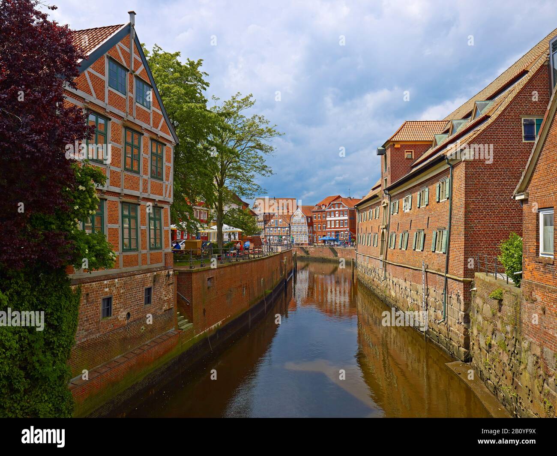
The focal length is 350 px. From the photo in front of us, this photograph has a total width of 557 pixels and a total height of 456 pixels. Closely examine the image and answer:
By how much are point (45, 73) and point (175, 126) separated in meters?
12.3

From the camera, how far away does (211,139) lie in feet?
76.9

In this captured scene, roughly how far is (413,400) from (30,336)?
36.9ft

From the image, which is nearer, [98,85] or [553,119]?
[553,119]

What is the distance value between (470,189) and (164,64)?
1654cm

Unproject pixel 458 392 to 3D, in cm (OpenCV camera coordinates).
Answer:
(608, 555, 1173)

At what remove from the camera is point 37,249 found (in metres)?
6.67

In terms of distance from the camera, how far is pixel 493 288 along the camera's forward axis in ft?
37.0

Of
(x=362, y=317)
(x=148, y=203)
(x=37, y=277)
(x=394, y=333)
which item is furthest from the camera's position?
(x=362, y=317)

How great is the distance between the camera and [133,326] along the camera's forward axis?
37.2 ft

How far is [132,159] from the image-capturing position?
474 inches

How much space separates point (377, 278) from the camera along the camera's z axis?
31766 mm

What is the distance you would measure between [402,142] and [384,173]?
392 centimetres

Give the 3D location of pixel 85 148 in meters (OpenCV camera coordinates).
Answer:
(-5.47, -2.24, 9.85)

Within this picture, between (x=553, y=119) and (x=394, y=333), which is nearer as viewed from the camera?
(x=553, y=119)

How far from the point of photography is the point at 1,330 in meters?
6.34

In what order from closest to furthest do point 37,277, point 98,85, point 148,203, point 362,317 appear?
point 37,277 < point 98,85 < point 148,203 < point 362,317

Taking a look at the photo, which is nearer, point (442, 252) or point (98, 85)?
point (98, 85)

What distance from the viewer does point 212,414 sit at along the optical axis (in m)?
10.8

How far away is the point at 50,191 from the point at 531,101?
17.0 metres

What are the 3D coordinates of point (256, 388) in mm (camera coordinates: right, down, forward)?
(-817, 5957, 12844)

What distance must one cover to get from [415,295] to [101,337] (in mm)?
16353

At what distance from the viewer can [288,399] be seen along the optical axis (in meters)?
12.0
